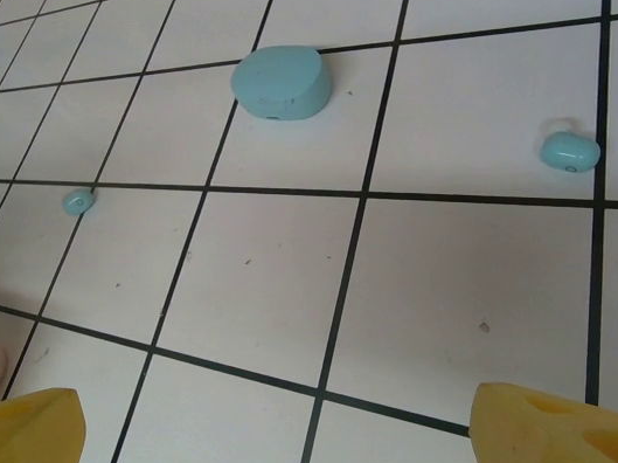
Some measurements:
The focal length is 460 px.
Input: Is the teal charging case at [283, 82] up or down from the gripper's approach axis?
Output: up
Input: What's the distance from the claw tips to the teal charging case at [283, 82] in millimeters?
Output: 207
